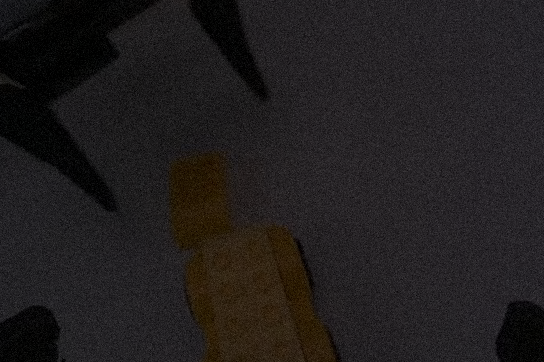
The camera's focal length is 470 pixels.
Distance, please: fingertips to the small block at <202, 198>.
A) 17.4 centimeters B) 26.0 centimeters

A) 17.4 centimeters

